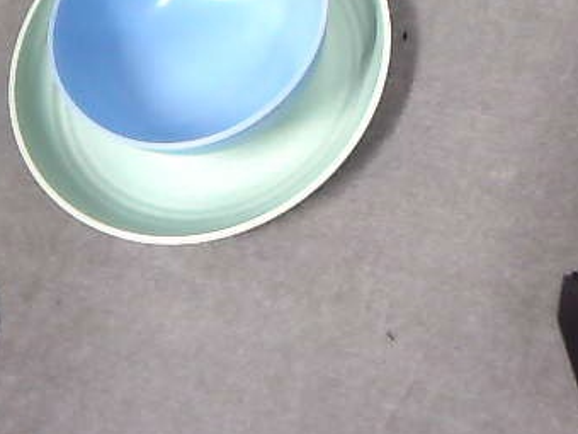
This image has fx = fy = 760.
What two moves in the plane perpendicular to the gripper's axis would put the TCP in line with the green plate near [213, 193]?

Left by 0.032 m / down by 0.099 m.

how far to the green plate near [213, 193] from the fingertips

About 0.254 m.

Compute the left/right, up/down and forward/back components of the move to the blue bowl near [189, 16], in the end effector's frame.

Left by 0.048 m / down by 0.029 m / forward by 0.308 m.

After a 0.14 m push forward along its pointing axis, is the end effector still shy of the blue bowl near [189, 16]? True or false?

True.

